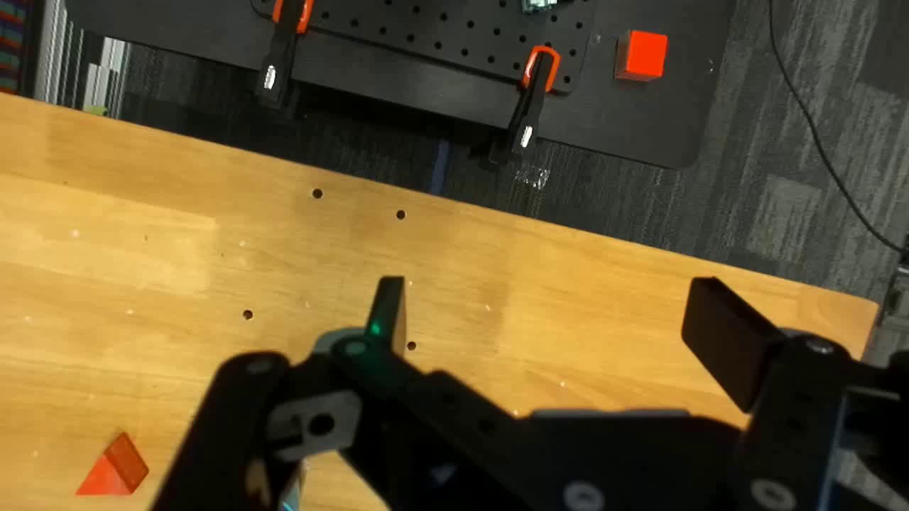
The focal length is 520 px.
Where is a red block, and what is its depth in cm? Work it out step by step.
Position in the image: (642, 45)
Endpoints: (637, 80), (644, 32)
Span in pixels = sqrt((644 - 637)**2 + (80 - 32)**2) = 49 px
Real span ~ 4.4 cm
Distance from the camera = focal length * real span / span in pixels = 520 * 4.4 / 49 = 46.7 cm
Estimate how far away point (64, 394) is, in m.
0.486
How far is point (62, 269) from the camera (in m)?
0.474
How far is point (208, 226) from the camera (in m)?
0.487
